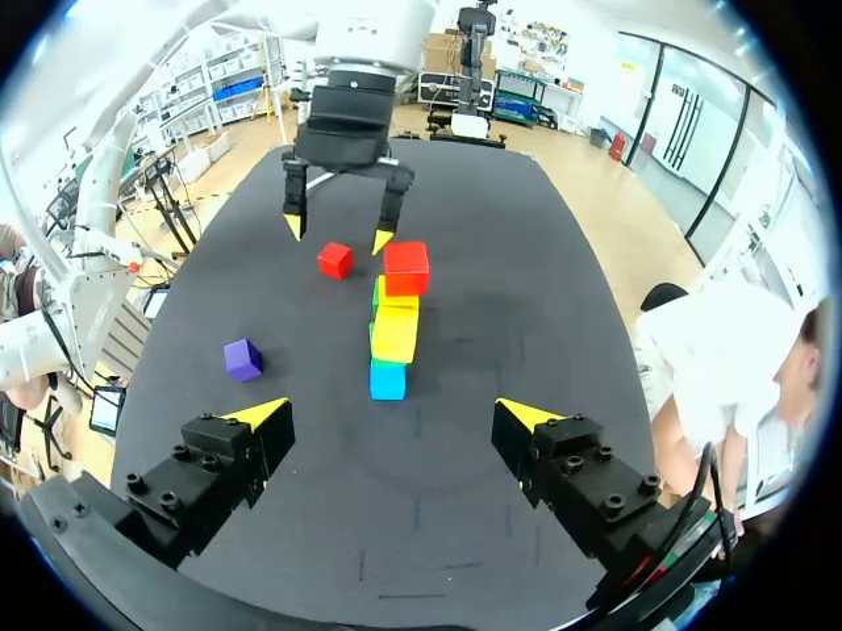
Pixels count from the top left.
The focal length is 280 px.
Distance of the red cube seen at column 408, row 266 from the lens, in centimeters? 19.1 centimeters
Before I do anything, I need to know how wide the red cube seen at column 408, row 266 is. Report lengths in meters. 0.029 meters
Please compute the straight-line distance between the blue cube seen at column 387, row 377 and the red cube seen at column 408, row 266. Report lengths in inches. 4.0 inches
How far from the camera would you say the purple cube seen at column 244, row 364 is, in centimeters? 23.2 centimeters
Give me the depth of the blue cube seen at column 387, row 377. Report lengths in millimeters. 234 millimeters
